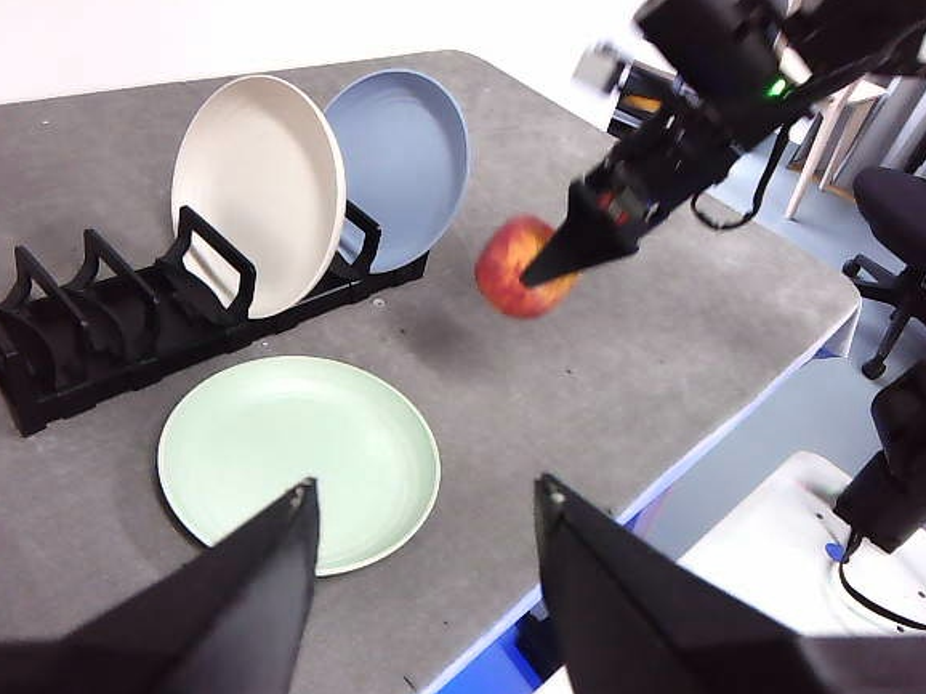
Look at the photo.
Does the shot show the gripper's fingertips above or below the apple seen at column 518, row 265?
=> below
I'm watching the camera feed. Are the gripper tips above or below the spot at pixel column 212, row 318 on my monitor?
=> below
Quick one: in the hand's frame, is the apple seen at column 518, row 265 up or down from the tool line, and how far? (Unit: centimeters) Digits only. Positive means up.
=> -5.9
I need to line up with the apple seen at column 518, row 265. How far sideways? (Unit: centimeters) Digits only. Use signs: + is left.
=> -6.9
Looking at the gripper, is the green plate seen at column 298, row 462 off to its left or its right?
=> left
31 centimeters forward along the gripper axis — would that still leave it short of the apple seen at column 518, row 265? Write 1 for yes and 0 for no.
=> 1
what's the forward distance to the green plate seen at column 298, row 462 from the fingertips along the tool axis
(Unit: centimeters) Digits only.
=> 36.8
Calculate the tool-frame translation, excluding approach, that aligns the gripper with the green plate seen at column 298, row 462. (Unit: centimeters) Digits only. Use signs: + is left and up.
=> 9.7, -19.6
